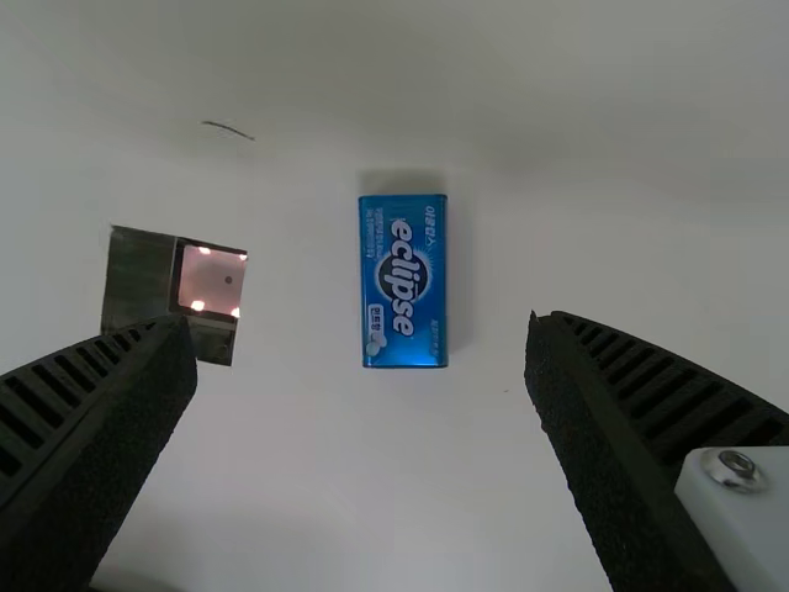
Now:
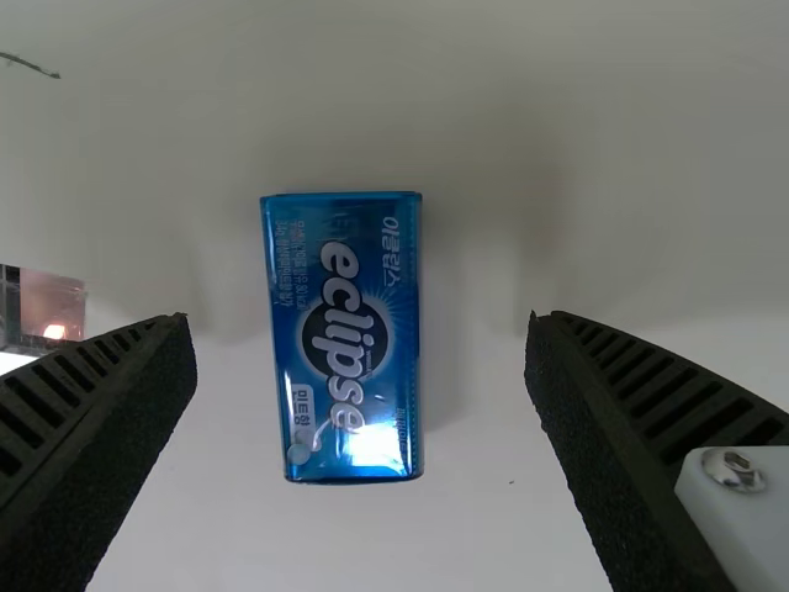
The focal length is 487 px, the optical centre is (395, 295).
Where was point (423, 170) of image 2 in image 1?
[449, 186]
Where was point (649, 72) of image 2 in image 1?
[578, 130]
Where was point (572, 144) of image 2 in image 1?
[536, 171]
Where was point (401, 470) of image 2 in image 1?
[434, 361]
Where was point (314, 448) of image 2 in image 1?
[382, 344]
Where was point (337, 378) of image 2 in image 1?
[397, 300]
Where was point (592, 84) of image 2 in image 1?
[545, 137]
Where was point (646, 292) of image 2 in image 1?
[587, 260]
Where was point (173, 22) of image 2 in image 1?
[313, 107]
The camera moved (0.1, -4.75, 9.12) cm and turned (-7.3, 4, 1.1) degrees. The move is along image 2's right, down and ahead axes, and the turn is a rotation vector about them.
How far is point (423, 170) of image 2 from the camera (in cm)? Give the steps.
In image 1: (449, 186)
Lens distortion: small
Corrected for the turn = (449, 186) rotated by (7.3, -4, -1.1) degrees = (413, 119)
Parallax in y = 119 − 170 = -51 px
Pixels from centre = 119 − 295 = -176 px
Depth = (focal length × move down − pixels from centre × move ahead) / parallax = (487 × (-4.75) − (-176) × 9.12) / (-51) = (-2313.25 − (-1605.12)) / (-51) = -708.13 / (-51) = 13.9 cm
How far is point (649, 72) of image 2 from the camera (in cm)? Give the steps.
In image 1: (578, 130)
Lens distortion: small
Corrected for the turn = (578, 130) rotated by (7.3, -4, -1.1) degrees = (545, 59)
Parallax in x = 545 − 649 = -104 px
Pixels from centre = 545 − 395 = 150 px
Depth = (focal length × move right − pixels from centre × move ahead) / parallax = (487 × 0.1 − 150 × 9.12) / (-104) = (48.7 − 1368) / (-104) = -1319.3 / (-104) = 12.7 cm
